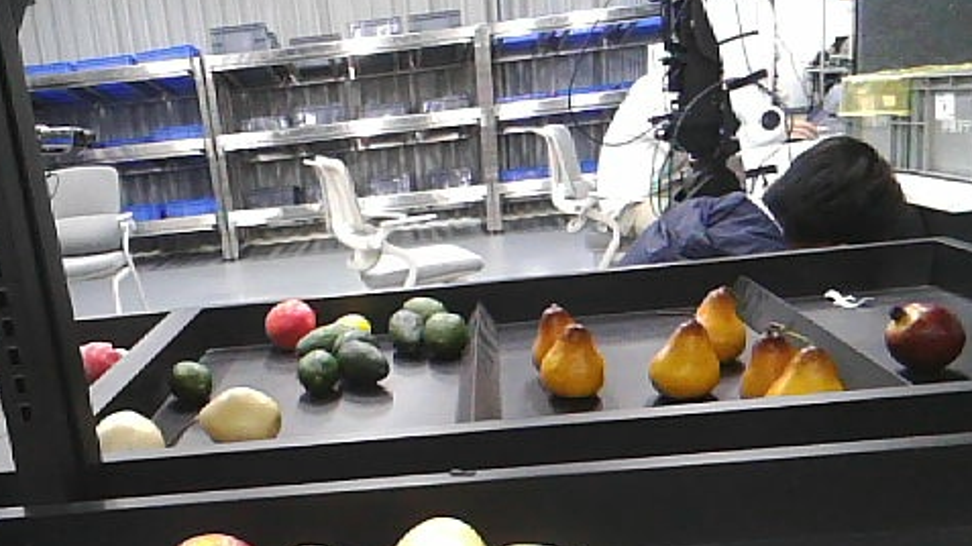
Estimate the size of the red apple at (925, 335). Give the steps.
Actual size ~ 7.7 cm
Edges: (925, 302), (925, 371)
Size in the image = 371 - 302 = 69 px
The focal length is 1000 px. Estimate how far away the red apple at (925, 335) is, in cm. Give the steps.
Depth = focal length * actual size / size in the image = 1000 * 7.7 / 69 = 111.6 cm
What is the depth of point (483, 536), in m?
0.821
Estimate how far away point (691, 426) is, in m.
0.897
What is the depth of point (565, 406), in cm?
116.4
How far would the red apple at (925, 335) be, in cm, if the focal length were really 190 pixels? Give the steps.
Depth = focal length * actual size / size in the image = 190 * 7.7 / 69 = 21.2 cm
